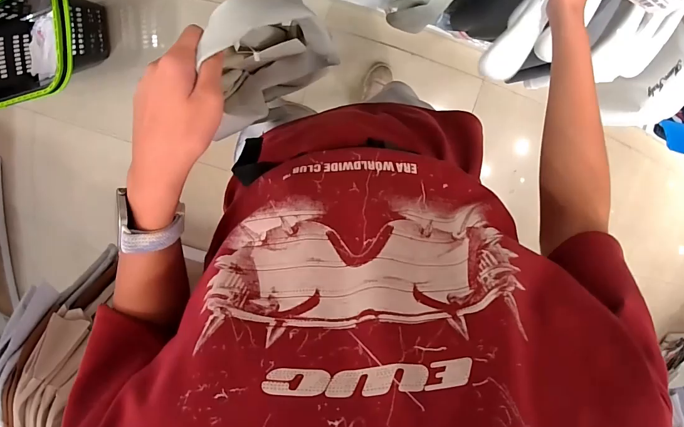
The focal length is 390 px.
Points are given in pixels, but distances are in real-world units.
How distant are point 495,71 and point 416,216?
269mm

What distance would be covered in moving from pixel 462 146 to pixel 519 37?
158 millimetres

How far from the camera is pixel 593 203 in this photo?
335 mm

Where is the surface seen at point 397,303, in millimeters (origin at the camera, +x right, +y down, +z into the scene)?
(34, 56, 234)

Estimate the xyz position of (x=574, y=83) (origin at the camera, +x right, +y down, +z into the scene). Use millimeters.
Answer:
(244, -127, 330)

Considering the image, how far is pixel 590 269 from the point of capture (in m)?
0.266

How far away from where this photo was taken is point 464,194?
32.3cm

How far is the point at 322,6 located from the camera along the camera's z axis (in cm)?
113.6

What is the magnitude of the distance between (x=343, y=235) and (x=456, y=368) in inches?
4.87

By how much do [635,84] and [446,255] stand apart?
0.643m

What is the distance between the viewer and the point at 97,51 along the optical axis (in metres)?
1.117

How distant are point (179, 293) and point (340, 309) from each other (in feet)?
0.624

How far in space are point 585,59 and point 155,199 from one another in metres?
0.428

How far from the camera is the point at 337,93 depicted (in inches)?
52.54

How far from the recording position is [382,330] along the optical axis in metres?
0.219

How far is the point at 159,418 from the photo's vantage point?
17.9 centimetres

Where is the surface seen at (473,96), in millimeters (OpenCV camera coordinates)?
(507, -436, 1355)

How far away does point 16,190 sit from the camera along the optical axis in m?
1.504
